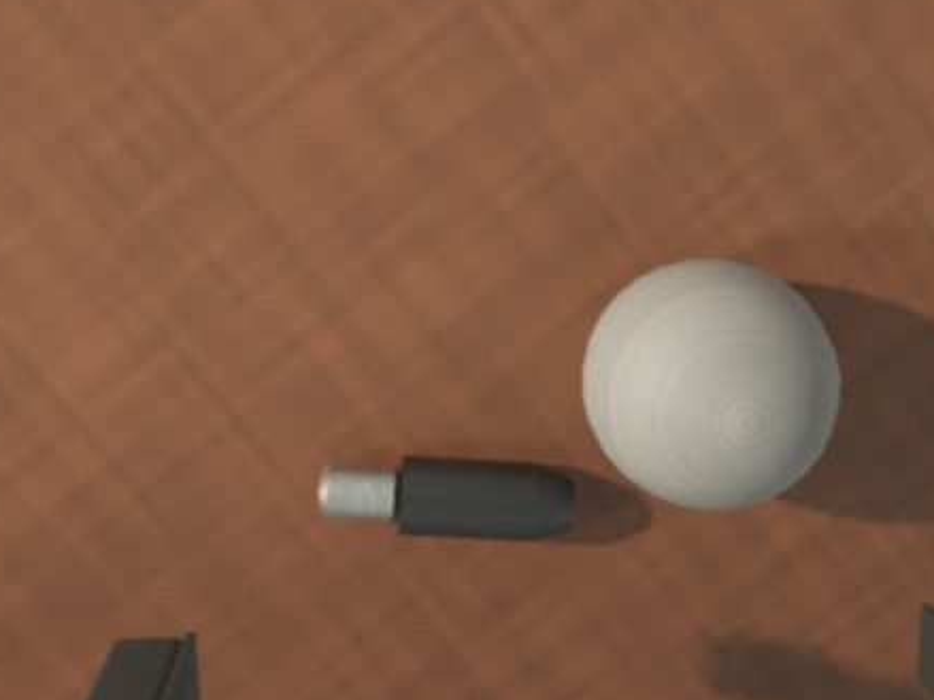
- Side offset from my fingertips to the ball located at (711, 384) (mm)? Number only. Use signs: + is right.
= 25
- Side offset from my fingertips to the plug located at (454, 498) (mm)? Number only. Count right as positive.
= -11
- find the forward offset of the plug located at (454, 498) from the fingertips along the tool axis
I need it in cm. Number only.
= 4.9
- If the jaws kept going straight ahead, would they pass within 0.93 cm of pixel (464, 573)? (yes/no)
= no
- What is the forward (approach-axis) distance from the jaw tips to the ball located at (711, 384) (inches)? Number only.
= 1.0
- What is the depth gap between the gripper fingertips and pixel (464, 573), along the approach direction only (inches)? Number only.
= 2.5
